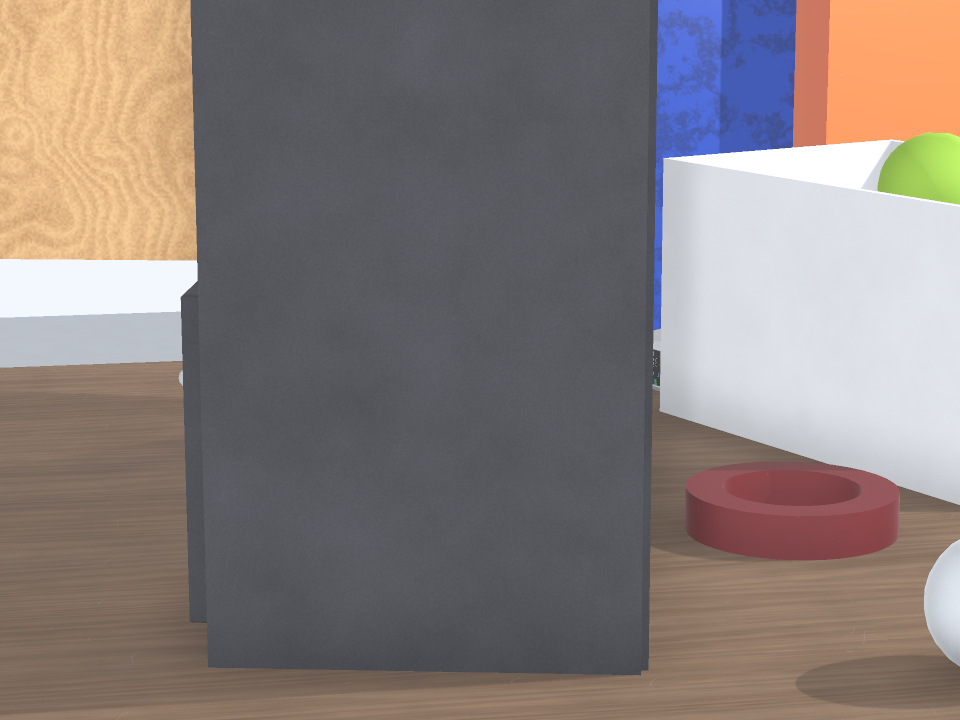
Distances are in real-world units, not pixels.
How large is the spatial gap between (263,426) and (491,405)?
0.10 meters

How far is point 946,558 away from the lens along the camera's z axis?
40.35 inches

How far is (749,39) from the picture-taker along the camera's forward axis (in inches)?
132.22

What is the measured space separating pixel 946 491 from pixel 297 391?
0.47m

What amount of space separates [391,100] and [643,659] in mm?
275

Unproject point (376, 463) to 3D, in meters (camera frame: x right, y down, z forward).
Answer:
(-0.046, 0.046, 1.026)

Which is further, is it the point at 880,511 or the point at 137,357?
the point at 137,357

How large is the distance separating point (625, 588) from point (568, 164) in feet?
0.63

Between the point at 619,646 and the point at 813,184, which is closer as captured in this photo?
the point at 619,646

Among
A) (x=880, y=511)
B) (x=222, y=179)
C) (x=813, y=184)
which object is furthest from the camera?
(x=813, y=184)

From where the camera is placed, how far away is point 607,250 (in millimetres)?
1000

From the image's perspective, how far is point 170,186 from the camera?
1.03m

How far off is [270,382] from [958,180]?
0.60m

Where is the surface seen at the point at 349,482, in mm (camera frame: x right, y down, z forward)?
(-58, 54, 1028)

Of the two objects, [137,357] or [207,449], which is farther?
[137,357]

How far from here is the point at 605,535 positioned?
3.367ft

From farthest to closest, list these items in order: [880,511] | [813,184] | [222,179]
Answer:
[813,184]
[880,511]
[222,179]

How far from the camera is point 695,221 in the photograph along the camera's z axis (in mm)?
1496

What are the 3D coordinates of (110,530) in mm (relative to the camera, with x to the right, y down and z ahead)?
(-203, 93, 1270)

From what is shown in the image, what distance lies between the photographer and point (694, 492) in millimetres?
1254

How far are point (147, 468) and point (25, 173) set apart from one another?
40.2 cm

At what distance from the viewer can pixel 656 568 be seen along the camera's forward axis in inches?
47.20

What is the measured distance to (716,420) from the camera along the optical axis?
150.1 centimetres
